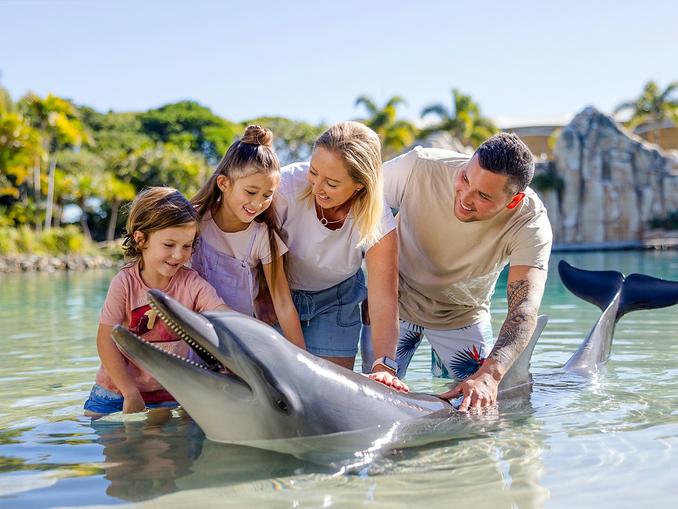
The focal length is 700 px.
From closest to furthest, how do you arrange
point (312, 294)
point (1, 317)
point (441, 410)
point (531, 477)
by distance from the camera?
point (531, 477)
point (441, 410)
point (312, 294)
point (1, 317)

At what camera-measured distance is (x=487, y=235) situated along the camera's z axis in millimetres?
4533

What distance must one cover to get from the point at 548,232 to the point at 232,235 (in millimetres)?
1990

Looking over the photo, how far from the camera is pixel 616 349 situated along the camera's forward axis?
662 cm

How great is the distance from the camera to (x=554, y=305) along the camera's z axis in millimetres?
10494

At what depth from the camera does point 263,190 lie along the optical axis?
3.78m

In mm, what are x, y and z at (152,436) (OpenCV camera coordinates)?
(-996, 972, 3732)

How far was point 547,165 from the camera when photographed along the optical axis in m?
35.6

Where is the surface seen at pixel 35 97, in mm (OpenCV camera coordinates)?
(-14652, -7548, 33683)

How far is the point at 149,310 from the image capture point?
12.7 ft

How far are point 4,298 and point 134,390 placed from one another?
12.4m

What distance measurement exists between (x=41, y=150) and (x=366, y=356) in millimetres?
32586

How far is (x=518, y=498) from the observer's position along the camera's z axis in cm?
265

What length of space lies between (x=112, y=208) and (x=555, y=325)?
38.3 metres

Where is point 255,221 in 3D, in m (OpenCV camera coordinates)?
(-0.48, -0.19, 4.00)

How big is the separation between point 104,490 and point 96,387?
4.28 ft

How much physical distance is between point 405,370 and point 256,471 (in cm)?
232

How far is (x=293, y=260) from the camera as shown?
4301 millimetres

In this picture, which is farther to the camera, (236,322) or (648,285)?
(648,285)

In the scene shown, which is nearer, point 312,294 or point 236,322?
point 236,322

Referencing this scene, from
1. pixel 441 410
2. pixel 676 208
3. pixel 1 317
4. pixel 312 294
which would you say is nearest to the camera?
pixel 441 410

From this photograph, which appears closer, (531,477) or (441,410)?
(531,477)

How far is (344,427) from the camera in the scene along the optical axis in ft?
10.6
